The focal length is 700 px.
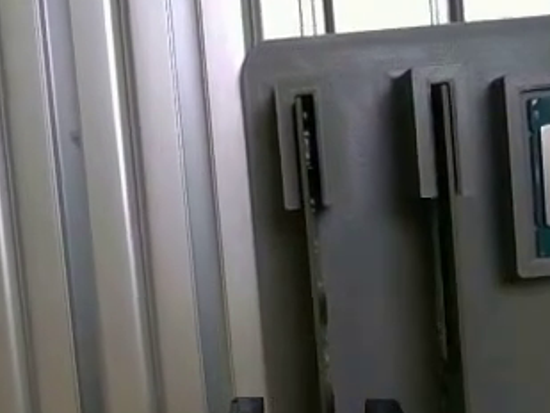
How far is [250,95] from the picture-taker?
0.690ft

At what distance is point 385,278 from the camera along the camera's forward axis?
0.686ft

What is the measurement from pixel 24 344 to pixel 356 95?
12.8 cm

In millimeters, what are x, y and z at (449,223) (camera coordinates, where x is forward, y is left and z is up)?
(184, -46, -4)

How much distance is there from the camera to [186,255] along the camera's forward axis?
0.216 m

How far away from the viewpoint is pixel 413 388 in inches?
8.27

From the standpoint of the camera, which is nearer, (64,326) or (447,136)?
(447,136)

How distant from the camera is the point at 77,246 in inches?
8.55

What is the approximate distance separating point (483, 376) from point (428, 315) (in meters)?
0.025

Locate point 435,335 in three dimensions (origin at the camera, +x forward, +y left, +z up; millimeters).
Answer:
(209, -48, -39)

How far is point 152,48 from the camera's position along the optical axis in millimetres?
214

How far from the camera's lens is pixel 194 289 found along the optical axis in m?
0.216

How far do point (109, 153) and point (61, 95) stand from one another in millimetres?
24

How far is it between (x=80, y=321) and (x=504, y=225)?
132 mm

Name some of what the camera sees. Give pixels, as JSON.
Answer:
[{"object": "ram", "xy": [315, 319]}]

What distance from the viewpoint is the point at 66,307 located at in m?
0.216
